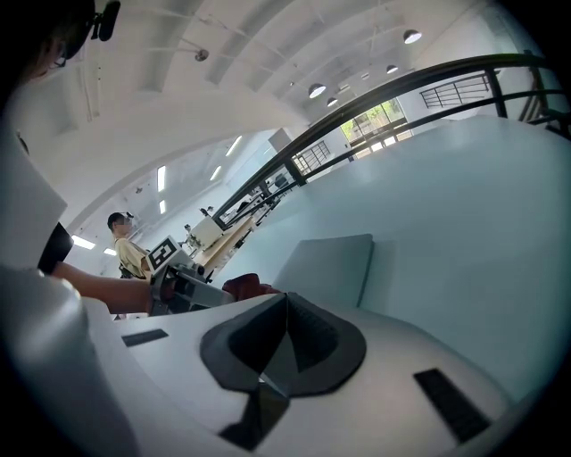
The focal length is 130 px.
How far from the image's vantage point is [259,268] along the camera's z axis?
331mm

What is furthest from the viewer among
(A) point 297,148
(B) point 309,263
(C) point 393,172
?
(A) point 297,148

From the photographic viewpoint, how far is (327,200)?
417 mm

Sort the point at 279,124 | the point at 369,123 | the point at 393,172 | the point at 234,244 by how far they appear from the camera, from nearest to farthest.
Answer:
the point at 393,172
the point at 234,244
the point at 279,124
the point at 369,123

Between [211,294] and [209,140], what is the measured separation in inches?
112.26

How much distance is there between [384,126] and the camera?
466.9 cm

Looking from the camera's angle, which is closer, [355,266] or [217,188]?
[355,266]

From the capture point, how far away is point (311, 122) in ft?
18.31

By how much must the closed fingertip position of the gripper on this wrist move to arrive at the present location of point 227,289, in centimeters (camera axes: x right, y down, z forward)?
(-8.2, 4.2, 7.1)

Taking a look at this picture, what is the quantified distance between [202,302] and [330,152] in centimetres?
701.2

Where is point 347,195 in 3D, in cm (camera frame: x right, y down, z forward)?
(17.0, -8.3, 35.6)

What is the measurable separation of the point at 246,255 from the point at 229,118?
3379mm

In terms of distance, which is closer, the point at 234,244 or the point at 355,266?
the point at 355,266

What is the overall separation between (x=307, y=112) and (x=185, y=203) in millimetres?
7073

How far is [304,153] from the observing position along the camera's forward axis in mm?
4976

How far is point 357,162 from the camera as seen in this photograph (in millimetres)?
560

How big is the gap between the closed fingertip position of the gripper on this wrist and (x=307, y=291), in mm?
81

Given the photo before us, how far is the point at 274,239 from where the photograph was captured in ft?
1.38

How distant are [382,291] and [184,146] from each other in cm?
267.0

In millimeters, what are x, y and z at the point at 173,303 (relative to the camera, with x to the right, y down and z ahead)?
(-197, 135, 172)

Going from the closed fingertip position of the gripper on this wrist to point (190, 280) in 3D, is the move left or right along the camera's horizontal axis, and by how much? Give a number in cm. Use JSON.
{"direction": "left", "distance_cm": 13.9}

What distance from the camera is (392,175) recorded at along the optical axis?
0.29 m

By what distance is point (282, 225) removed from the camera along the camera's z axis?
1.573ft

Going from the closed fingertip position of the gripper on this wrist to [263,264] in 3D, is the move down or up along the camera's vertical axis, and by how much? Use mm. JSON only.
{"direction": "down", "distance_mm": 47}

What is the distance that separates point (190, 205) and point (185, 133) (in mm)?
4660

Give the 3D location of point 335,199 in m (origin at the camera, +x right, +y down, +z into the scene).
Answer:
(0.146, -0.078, 0.387)

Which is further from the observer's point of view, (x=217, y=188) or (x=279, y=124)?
(x=217, y=188)
